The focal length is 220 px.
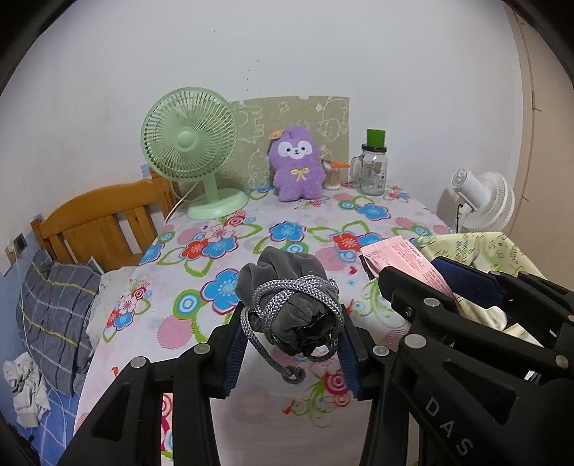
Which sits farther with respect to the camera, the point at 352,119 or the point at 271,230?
the point at 352,119

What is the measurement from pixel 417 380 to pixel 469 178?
0.82 m

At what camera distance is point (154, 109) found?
1.050 ft

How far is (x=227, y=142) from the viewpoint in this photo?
414mm

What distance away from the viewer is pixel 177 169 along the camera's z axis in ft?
1.33

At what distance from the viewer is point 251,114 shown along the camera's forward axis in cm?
54.8

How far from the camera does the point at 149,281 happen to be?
13.47 inches

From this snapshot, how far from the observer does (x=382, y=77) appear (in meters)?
0.49

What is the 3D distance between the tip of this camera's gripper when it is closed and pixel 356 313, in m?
0.17

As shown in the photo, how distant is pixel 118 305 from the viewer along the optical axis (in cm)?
29.0

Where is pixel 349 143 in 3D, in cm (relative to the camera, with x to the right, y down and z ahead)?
(19.3, -33.9, 62.5)

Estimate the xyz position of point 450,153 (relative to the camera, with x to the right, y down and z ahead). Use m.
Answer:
(0.644, -0.387, 0.646)

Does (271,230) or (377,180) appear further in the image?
(377,180)

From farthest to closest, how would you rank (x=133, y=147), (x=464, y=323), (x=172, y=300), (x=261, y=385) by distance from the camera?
1. (x=133, y=147)
2. (x=172, y=300)
3. (x=261, y=385)
4. (x=464, y=323)

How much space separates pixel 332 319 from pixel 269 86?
0.65 meters

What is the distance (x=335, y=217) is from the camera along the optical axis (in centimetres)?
48.3

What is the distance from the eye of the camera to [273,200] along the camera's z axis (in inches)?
23.09

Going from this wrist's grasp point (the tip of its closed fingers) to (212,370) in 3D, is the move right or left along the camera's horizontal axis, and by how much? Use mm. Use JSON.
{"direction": "left", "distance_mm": 28}

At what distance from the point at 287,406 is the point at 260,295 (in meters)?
0.16

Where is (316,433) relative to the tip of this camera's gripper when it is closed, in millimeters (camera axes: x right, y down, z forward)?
(26, 137, 23)

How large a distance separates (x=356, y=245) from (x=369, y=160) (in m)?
0.28

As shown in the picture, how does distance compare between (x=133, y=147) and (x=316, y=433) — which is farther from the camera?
(x=133, y=147)

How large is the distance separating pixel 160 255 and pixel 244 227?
0.631 feet

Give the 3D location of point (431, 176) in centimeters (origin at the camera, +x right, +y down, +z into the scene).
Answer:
(55.9, -29.1, 70.1)

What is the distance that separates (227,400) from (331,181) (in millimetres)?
587

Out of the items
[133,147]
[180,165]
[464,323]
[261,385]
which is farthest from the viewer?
[133,147]

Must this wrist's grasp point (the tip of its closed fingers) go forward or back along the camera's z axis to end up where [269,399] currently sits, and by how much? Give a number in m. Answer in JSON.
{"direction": "forward", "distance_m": 0.056}
